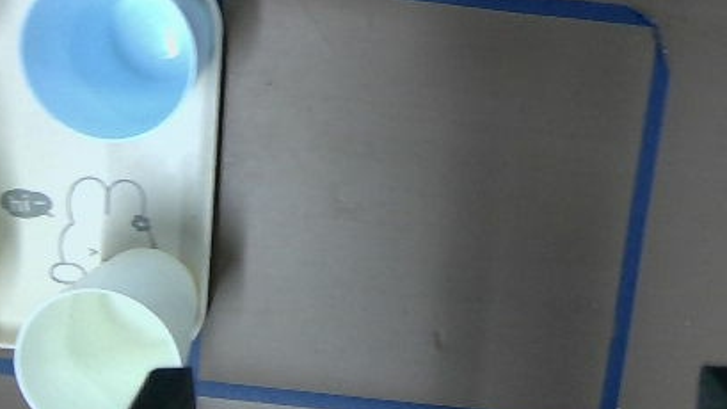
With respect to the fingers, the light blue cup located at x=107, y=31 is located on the left.
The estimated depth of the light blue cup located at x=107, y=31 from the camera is 42 centimeters.
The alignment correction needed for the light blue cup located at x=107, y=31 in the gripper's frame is 16 centimeters to the left and 6 centimeters up.
